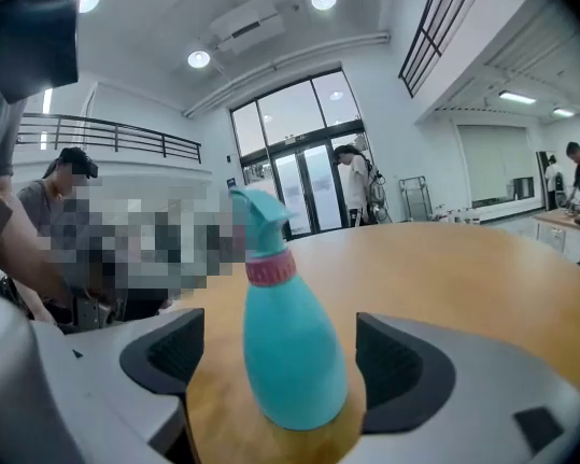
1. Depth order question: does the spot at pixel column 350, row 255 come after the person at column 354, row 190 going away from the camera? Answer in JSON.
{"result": false}
